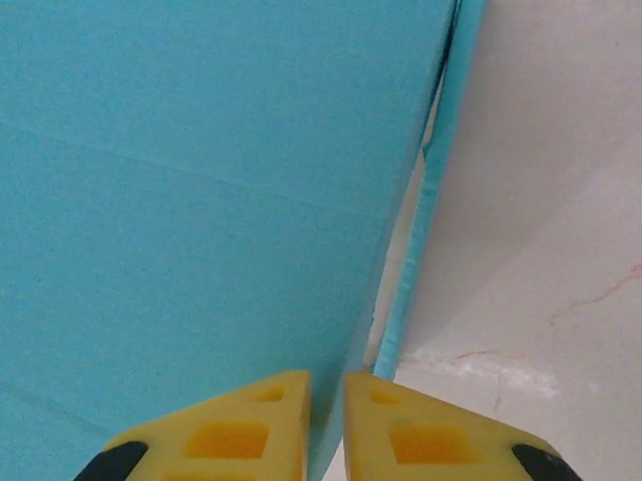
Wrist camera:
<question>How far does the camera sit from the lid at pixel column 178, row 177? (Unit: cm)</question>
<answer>The lid at pixel column 178, row 177 lies at roughly 12.8 centimeters from the camera.</answer>
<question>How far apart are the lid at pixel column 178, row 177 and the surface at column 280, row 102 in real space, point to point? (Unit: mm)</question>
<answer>The actual distance between the lid at pixel column 178, row 177 and the surface at column 280, row 102 is close to 34 millimeters.</answer>
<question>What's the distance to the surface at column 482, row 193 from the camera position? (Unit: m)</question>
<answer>From the viewpoint of this photo, the surface at column 482, row 193 is 0.147 meters away.</answer>
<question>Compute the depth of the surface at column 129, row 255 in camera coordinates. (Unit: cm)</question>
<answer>Along the camera's viewing axis, the surface at column 129, row 255 is 13.0 centimeters out.</answer>
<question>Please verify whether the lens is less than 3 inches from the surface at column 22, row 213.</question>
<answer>no</answer>
